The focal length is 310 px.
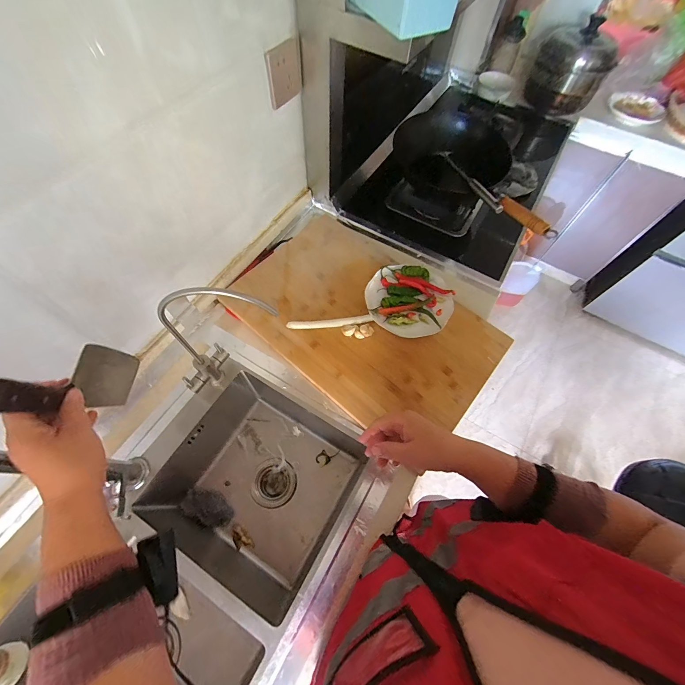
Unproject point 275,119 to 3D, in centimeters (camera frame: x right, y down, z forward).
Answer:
(-14.0, -46.5, 64.7)

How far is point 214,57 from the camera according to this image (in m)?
0.496

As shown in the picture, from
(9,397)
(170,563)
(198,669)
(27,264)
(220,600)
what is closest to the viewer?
(9,397)

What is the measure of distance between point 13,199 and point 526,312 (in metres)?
1.805

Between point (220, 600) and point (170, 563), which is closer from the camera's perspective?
point (170, 563)

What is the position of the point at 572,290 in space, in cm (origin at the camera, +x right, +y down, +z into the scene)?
(120.9, -27.3, 163.5)

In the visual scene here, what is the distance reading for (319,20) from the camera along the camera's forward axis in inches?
21.64

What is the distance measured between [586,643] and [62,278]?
0.677 m

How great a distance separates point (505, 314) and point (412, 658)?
1.647 m

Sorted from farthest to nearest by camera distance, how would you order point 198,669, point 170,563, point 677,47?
1. point 677,47
2. point 198,669
3. point 170,563

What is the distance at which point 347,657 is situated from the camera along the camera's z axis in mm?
285

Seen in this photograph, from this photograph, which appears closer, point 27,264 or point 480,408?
point 27,264

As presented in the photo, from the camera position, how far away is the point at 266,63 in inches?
22.28

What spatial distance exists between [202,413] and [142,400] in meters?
0.128

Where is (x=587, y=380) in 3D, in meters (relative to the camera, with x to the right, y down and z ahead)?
(1.177, 0.183, 1.491)

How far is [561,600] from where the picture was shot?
223mm

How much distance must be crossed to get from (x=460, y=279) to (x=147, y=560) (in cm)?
81.8

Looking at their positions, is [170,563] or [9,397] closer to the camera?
[9,397]

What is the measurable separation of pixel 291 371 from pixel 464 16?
1.320m

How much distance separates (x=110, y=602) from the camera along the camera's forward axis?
0.918ft

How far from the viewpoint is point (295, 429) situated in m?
0.795

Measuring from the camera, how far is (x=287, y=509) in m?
0.735

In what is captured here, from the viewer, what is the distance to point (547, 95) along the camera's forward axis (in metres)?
1.065
